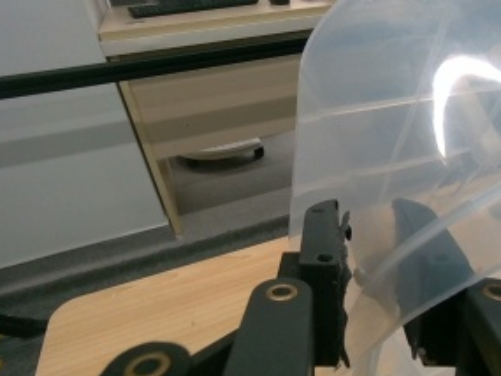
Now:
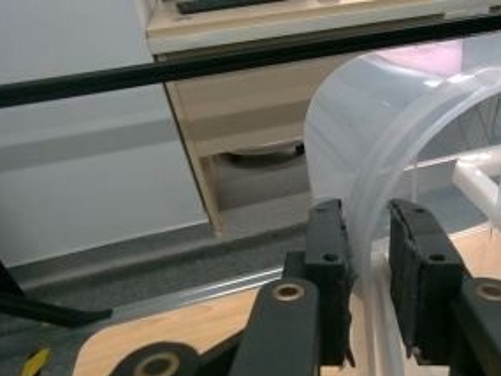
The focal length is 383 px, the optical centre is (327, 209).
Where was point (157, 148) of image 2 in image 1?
[112, 151]
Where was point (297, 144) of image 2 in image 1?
[256, 148]
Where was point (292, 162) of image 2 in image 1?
[251, 165]
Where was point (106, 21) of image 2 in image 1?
[55, 24]
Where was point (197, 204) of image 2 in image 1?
[157, 208]
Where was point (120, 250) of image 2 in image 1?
[76, 257]
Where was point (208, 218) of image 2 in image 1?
[168, 222]
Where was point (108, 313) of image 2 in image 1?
hidden
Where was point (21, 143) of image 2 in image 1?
out of view
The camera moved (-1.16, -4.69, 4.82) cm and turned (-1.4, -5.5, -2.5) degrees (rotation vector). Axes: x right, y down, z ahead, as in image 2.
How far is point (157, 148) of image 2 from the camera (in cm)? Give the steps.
Same point in image 1: (112, 151)
Lens distortion: small
Without the rotation = (112, 151) rotated by (1.4, 5.5, 2.5) degrees = (160, 136)
Parallax in y = 136 - 148 = -12 px
Pixels from centre = 136 - 209 = -73 px
Depth = (focal length · move down - pixels from centre · move ahead) / parallax = (383 · (-4.69) - (-73) · 4.82) / (-12) = (-1796.27 - (-351.86)) / (-12) = -1444.41 / (-12) = 120.4 cm
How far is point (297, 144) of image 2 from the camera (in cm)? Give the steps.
Same point in image 1: (256, 148)
Lens distortion: small
Without the rotation = (256, 148) rotated by (1.4, 5.5, 2.5) degrees = (296, 137)
Parallax in y = 137 - 144 = -7 px, too small to triangulate
Depth by eye ≈ 191.1 cm
